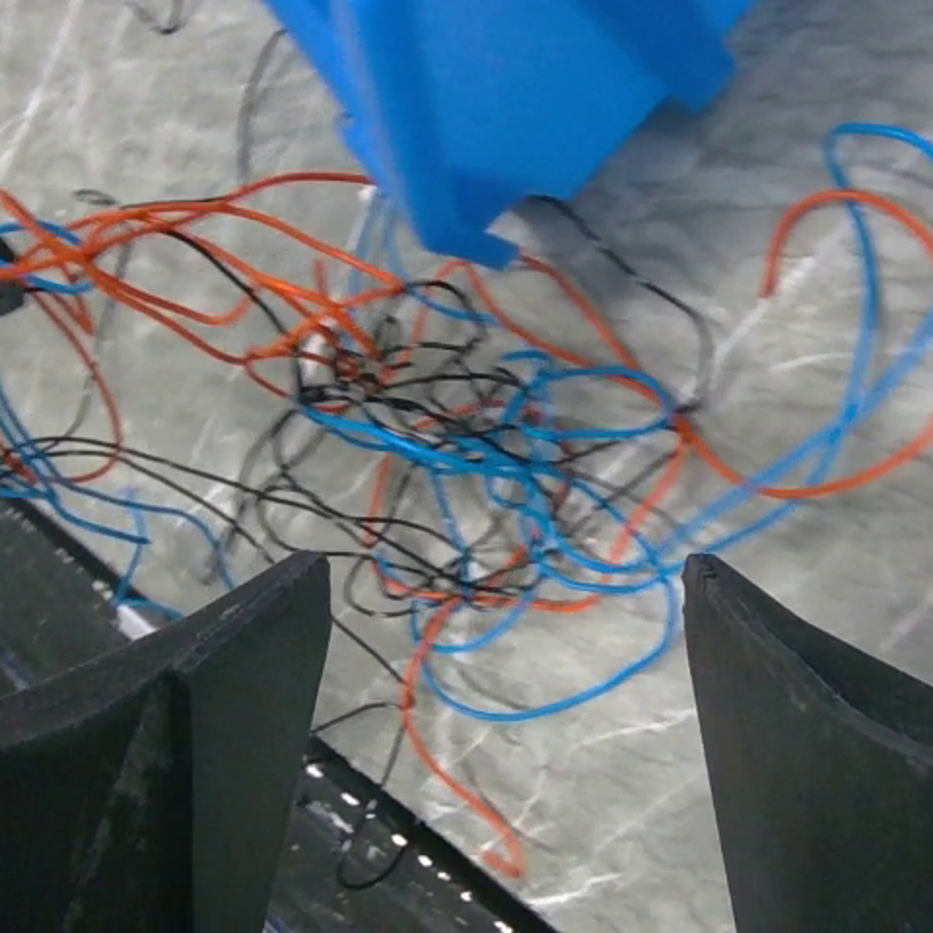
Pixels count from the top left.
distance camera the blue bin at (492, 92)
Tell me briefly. Estimated at 16.3 centimeters.
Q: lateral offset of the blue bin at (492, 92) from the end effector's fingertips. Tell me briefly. 0.3 centimeters left or so.
